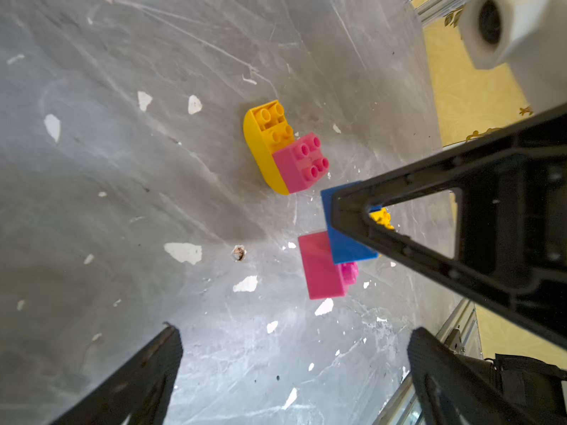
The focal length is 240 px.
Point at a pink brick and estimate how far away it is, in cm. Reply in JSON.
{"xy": [302, 164], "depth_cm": 16.7}
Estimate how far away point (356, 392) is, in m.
0.237
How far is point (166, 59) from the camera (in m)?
0.148
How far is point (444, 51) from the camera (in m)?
0.674
